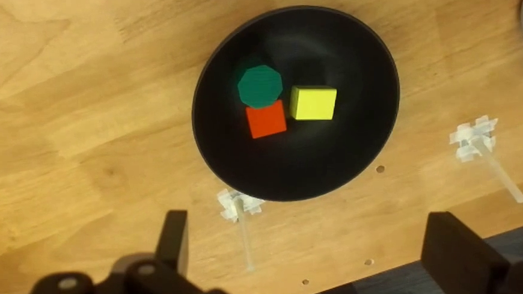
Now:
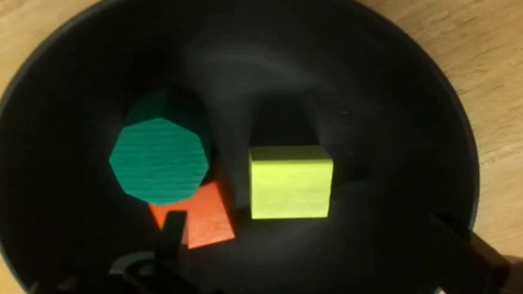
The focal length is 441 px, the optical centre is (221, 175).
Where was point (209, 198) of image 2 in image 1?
[278, 107]
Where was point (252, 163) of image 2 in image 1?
[299, 90]
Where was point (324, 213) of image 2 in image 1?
[330, 117]
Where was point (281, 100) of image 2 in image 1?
[310, 61]
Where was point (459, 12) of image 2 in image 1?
[393, 22]
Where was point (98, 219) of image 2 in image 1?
[219, 119]
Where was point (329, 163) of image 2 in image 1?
[334, 90]
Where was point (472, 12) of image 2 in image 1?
[399, 22]
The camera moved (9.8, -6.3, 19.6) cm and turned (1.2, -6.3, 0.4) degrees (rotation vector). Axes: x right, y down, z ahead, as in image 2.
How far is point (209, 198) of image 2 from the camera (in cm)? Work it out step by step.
In image 1: (278, 107)
Lens distortion: small
Corrected for the turn = (278, 107) rotated by (-1.2, 6.3, -0.4) degrees = (328, 115)
Shift in x = 328 - 209 = 119 px
Pixels from centre = 328 - 221 = 107 px
Depth = (focal length * move right - pixels from centre * move ahead) / shift = (441 * 9.8 - 107 * 19.6) / 119 = (4321.8 - 2097.2) / 119 = 2224.6 / 119 = 18.7 cm
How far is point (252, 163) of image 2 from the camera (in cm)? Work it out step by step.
In image 1: (299, 90)
Lens distortion: small
Corrected for the turn = (299, 90) rotated by (-1.2, 6.3, -0.4) degrees = (349, 97)
Shift in x = 349 - 252 = 97 px
Pixels from centre = 349 - 221 = 128 px
Depth = (focal length * move right - pixels from centre * move ahead) / shift = (441 * 9.8 - 128 * 19.6) / 97 = (4321.8 - 2508.8) / 97 = 1813 / 97 = 18.7 cm
